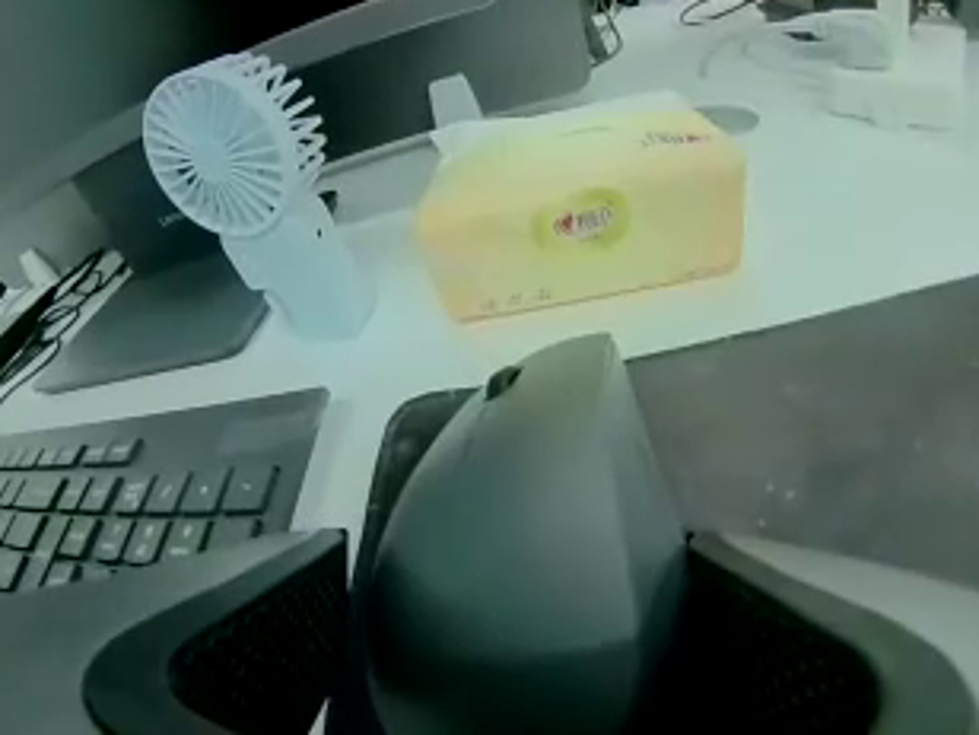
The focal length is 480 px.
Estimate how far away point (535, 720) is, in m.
0.073
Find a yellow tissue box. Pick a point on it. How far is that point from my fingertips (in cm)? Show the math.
Where the fingertips would meet: at (475, 531), depth ~ 10.7 cm
Yellow tissue box: at (573, 211), depth ~ 16.7 cm
Forward = object depth - fingertip depth = 16.7 - 10.7 = 6.0 cm
Right of the fingertips ~ 3.1 cm
Down from the fingertips ~ -8.6 cm
Distance = sqrt(forward**2 + right**2 + down**2) = sqrt(6.0**2 + 3.1**2 + (-8.6)**2) = 10.9 cm
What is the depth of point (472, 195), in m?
0.173
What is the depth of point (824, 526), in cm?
9.8
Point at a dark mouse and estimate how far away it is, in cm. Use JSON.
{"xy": [522, 596], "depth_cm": 7.7}
